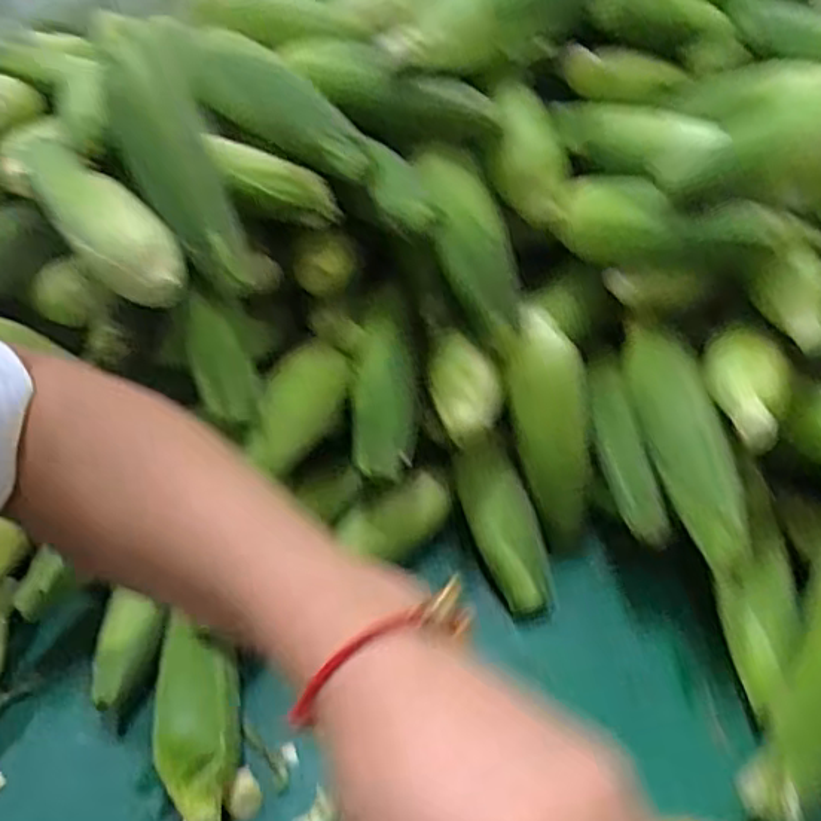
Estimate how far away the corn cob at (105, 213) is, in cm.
67.2
